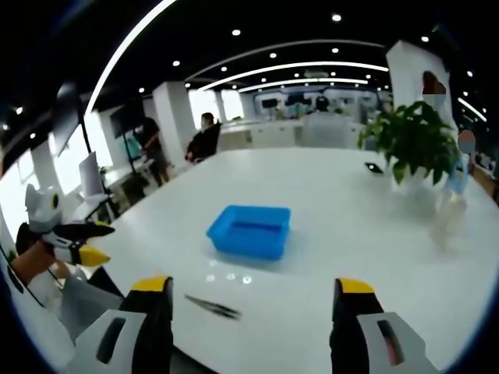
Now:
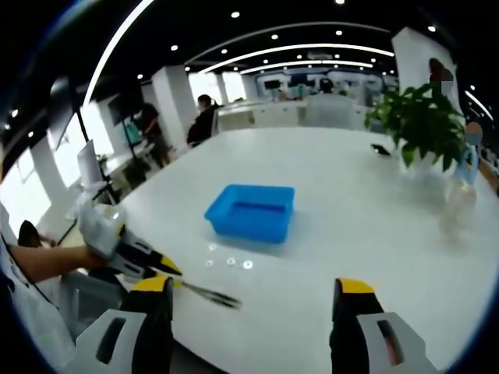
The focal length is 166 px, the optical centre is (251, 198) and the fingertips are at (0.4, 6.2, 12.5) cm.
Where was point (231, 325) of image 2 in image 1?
[231, 334]
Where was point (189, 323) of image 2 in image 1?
[191, 332]
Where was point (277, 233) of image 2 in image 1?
[274, 251]
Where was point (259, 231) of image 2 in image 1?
[257, 249]
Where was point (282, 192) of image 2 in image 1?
[279, 213]
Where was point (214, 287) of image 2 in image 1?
[215, 299]
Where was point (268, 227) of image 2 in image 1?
[265, 245]
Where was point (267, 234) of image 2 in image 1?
[264, 252]
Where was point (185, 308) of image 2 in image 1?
[187, 318]
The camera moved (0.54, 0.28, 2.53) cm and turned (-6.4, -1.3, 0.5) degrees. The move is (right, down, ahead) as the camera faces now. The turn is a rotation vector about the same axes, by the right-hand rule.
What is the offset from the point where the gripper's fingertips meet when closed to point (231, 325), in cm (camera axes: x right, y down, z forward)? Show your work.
In image 1: (231, 334)
Lens distortion: too large to triangulate
Depth by eye ≈ 19.4 cm
Right of the camera ≈ -3.0 cm
Down from the camera ≈ 19.1 cm
From the fingertips = (right, down, depth) − fingertips = (-3.0, 19.1, 19.4) − (0.4, 6.2, 12.5) = (-3.4, 12.9, 6.9) cm
Between the fingers? no
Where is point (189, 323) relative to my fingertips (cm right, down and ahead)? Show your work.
In image 1: (191, 332)
Lens distortion: too large to triangulate
Depth by eye ≈ 19.7 cm
Right of the camera ≈ -10.0 cm
Down from the camera ≈ 20.3 cm
From the fingertips = (right, down, depth) − fingertips = (-10.0, 20.3, 19.7) − (0.4, 6.2, 12.5) = (-10.4, 14.1, 7.2) cm
Between the fingers? no
